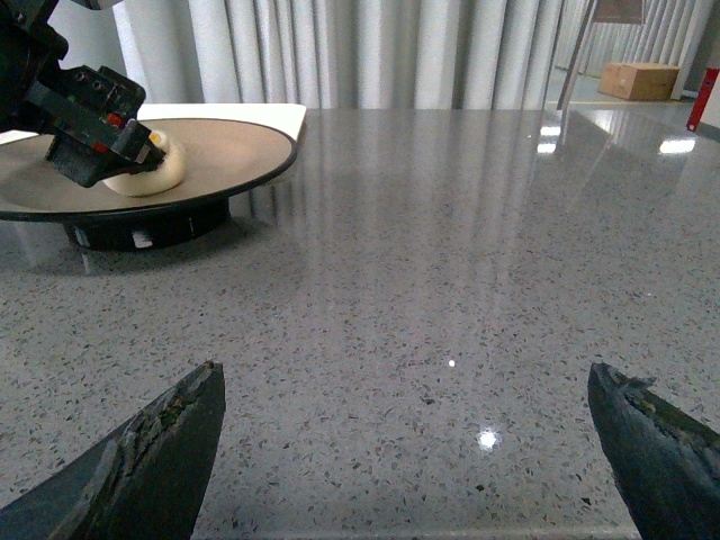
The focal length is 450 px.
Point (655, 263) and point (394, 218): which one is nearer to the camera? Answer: point (655, 263)
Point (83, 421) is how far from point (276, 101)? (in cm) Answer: 61.7 centimeters
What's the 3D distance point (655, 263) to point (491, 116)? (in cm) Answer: 45.7 centimeters
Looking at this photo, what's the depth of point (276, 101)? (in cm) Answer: 69.2 centimeters
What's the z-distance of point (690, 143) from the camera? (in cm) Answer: 54.0 centimeters
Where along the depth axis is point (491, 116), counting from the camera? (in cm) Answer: 67.2 centimeters
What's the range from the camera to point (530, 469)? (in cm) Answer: 15.1 centimeters
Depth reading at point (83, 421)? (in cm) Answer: 16.7 centimeters
